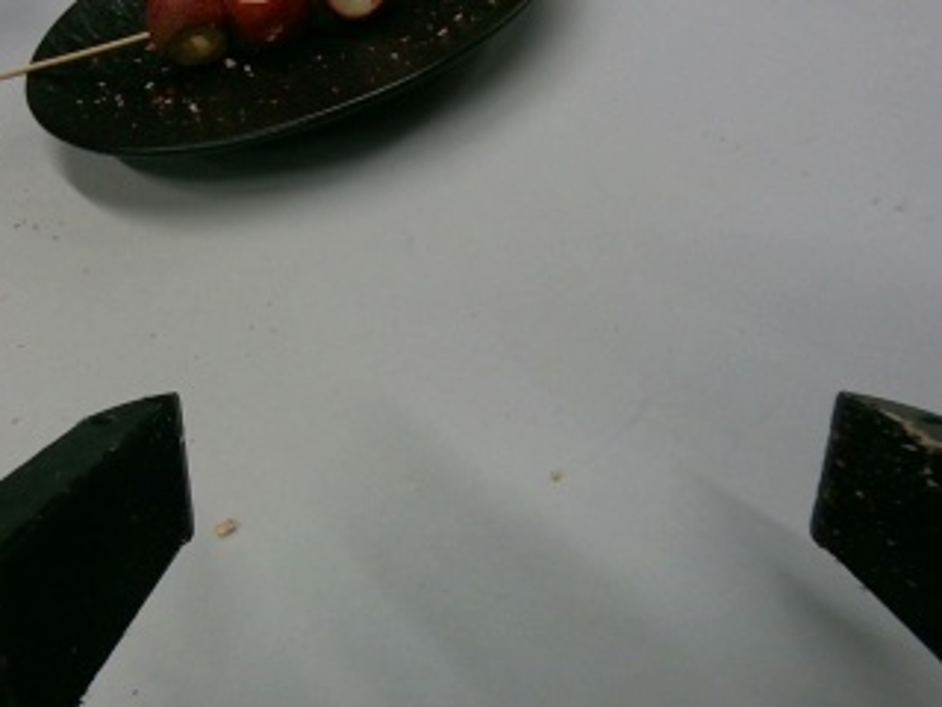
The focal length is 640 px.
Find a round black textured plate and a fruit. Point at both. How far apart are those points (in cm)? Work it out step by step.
Round black textured plate: at (122, 104), depth: about 22.5 cm
Fruit: at (195, 45), depth: about 23.1 cm
Gap across the image: about 3.4 cm
Depth gap = 23.1 - 22.5 = 0.6 cm
Distance = sqrt(gap across the image^2 + depth gap^2) = sqrt(3.4^2 + 0.6^2) = 3.5 cm
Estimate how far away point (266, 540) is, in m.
0.129
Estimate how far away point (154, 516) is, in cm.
8.2
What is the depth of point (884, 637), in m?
0.097
